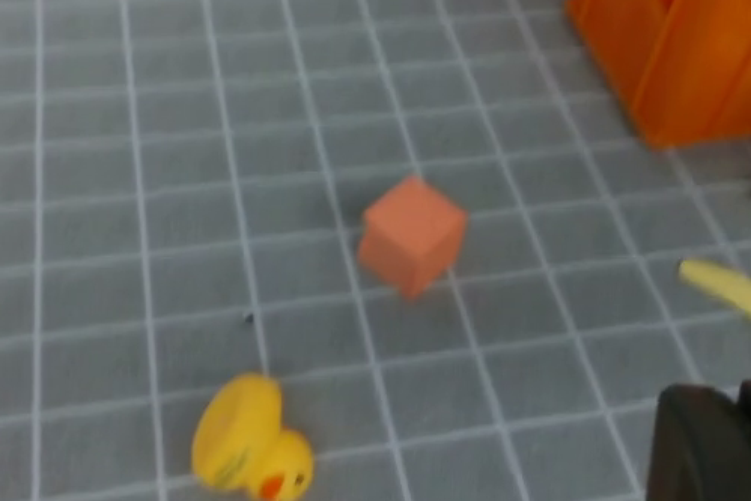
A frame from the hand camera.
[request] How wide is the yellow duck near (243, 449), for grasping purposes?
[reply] Approximately 4.9 centimetres
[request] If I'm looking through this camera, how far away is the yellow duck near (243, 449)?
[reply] Approximately 35.8 centimetres
